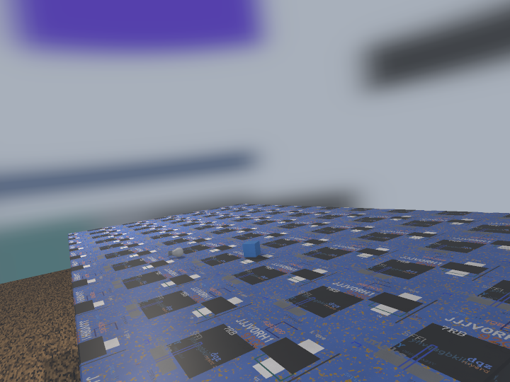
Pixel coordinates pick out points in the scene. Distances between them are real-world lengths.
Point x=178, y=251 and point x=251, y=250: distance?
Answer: 22.6 centimetres
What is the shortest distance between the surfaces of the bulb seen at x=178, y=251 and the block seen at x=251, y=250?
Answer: 19.6 centimetres
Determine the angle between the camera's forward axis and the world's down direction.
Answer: 87°
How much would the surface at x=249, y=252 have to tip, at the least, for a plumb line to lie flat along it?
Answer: 0°
